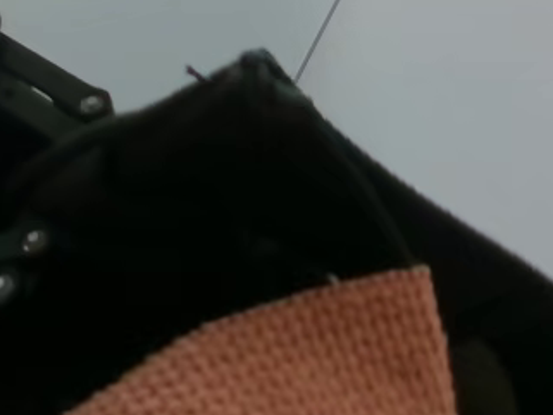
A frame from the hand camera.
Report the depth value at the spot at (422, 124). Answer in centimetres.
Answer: About 69.9 cm.
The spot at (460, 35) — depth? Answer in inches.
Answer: About 28.4 in.
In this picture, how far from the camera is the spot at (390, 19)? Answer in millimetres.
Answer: About 745 mm.
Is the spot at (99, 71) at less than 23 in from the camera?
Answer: No.
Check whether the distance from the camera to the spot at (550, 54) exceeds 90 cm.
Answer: No.
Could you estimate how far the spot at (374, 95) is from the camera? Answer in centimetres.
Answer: About 72.0 cm.
